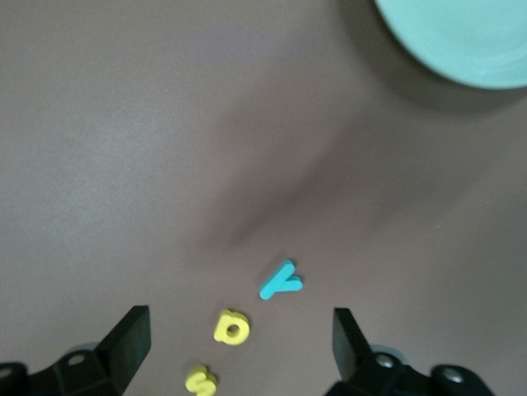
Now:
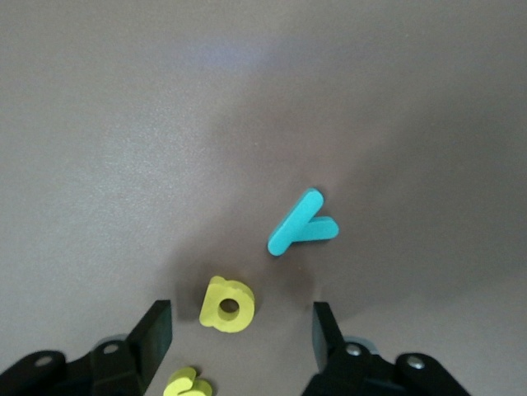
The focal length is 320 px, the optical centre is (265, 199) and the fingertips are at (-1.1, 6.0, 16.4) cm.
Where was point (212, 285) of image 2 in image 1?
[224, 316]
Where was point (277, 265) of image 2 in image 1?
[265, 305]
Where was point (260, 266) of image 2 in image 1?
[253, 304]
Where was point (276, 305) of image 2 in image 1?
[262, 328]
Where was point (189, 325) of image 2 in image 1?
[205, 339]
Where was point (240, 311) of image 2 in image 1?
[240, 332]
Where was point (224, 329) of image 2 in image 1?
[229, 343]
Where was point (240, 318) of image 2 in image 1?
[240, 336]
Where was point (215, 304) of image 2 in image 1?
[225, 327]
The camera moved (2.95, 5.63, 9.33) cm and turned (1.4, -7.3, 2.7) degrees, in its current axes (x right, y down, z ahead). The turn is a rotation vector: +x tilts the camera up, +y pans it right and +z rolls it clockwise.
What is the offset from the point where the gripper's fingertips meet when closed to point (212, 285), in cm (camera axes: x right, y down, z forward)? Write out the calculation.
In image 1: (224, 316)
Lens distortion: small
Without the rotation = (224, 316) rotated by (-1.4, 7.3, -2.7) degrees = (271, 325)
Shift in x = 271 - 212 = 59 px
Pixels from centre = 271 - 265 = 6 px
Depth = (focal length · move right - pixels from centre · move ahead) / shift = (320 · 2.95 - 6 · 9.33) / 59 = (944 - 55.98) / 59 = 888.02 / 59 = 15.1 cm
Right of the camera = (x - centre x) · depth / focal length = (212 - 265) · 15.1 / 320 = -2.5 cm
Down from the camera = (y - centre y) · depth / focal length = (285 - 199) · 15.1 / 320 = 4.1 cm
From the fingertips = (right, down, depth) - fingertips = (-2.5, 4.1, 15.1) - (-1.1, 6.0, 16.4) = (-1.4, -1.9, -1.3) cm
Between the fingers? no
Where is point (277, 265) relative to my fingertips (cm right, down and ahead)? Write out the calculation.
In image 1: (265, 305)
Lens distortion: small
Without the rotation = (265, 305) rotated by (-1.4, 7.3, -2.7) degrees = (311, 314)
Shift in y = 314 - 265 = 49 px
Pixels from centre = 314 - 199 = 115 px
Depth = (focal length · move down - pixels from centre · move ahead) / shift = (320 · 5.63 - 115 · 9.33) / 49 = (1801.6 - 1072.95) / 49 = 728.65 / 49 = 14.9 cm
Right of the camera = (x - centre x) · depth / focal length = (277 - 265) · 14.9 / 320 = 0.6 cm
Down from the camera = (y - centre y) · depth / focal length = (265 - 199) · 14.9 / 320 = 3.1 cm
From the fingertips = (right, down, depth) - fingertips = (0.6, 3.1, 14.9) - (-1.1, 6.0, 16.4) = (1.7, -2.9, -1.5) cm
Between the fingers? no
